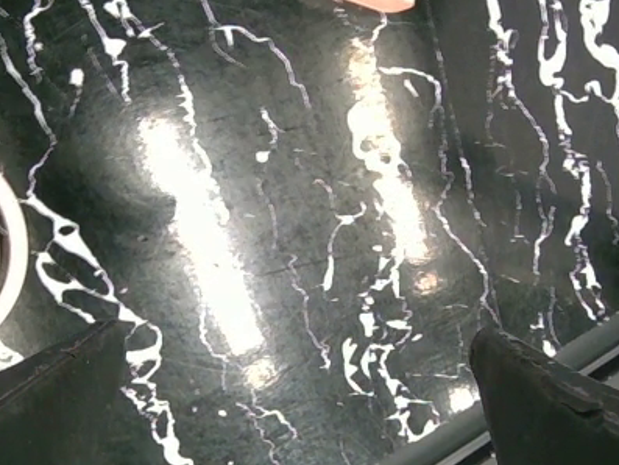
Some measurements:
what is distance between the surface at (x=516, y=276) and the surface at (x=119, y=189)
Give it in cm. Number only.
24.4
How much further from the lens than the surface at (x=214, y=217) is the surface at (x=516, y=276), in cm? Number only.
8.5
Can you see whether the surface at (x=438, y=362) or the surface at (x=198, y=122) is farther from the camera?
surface at (x=438, y=362)
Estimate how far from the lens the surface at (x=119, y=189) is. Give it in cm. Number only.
27.5
